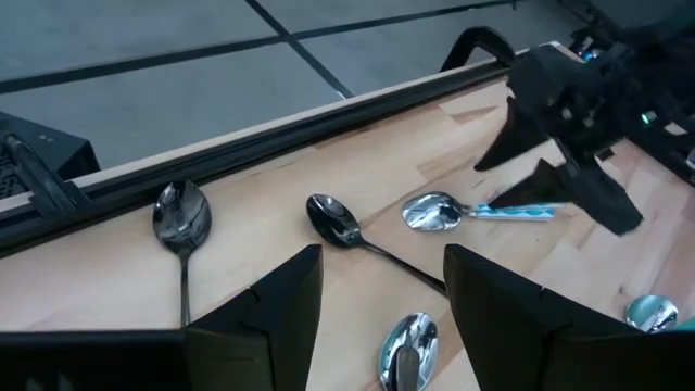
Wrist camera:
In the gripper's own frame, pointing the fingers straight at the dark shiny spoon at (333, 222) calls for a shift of 25 mm to the left and 58 mm down.
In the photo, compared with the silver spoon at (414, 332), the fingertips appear higher.
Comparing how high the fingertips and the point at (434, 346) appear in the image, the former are higher.
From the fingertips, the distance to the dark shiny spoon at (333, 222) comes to 174 mm.
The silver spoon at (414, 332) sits 244 mm from the camera.
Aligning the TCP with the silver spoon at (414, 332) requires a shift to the right.
